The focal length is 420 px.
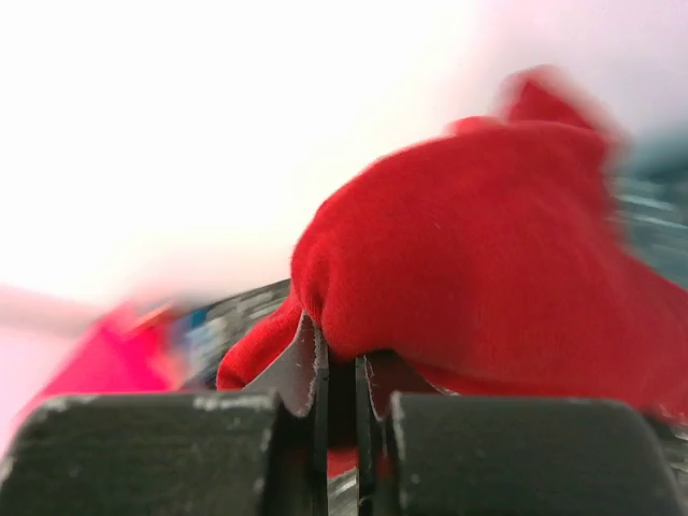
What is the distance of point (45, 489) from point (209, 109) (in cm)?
39.9

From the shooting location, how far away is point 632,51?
37.4 cm

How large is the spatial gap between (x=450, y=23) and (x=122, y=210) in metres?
0.416

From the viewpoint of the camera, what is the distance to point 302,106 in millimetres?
392

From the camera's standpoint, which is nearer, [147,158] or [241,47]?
[241,47]

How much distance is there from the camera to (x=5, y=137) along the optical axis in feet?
1.255

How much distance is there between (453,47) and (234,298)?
60.6 cm

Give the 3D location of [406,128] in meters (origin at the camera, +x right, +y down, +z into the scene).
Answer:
(0.061, -0.139, 0.436)

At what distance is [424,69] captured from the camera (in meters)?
0.368

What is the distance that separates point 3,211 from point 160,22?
339 mm

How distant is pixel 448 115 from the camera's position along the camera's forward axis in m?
0.425

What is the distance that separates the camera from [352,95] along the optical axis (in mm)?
386

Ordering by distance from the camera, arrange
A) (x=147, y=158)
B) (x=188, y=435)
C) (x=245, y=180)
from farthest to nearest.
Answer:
1. (x=245, y=180)
2. (x=147, y=158)
3. (x=188, y=435)

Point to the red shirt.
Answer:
(484, 268)

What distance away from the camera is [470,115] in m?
0.428

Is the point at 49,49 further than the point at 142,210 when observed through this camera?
No

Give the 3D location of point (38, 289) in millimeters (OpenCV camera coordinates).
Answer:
(-508, 44, 681)

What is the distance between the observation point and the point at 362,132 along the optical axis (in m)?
0.434
